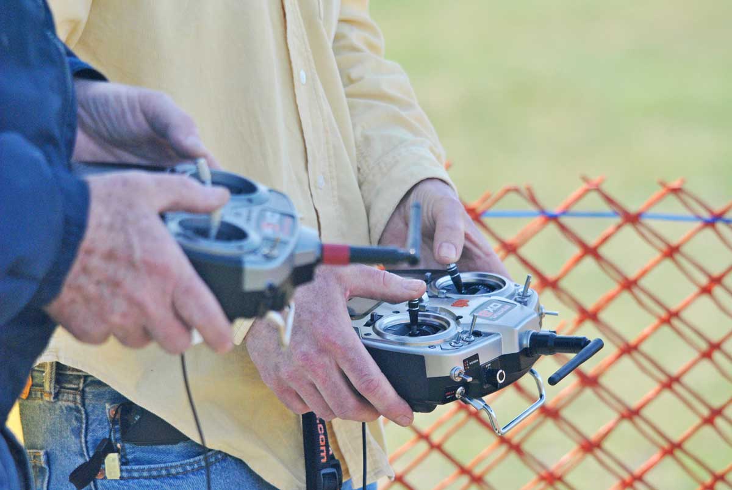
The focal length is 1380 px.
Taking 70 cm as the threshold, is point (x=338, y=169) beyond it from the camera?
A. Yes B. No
A.
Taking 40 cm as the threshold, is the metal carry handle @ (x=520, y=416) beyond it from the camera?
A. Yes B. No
A.
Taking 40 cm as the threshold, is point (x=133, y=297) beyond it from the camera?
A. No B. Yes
B.
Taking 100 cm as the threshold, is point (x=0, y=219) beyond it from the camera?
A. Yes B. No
B.
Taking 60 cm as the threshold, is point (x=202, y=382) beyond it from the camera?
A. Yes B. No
A.
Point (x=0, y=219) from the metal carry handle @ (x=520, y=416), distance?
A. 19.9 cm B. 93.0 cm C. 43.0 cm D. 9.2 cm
C.
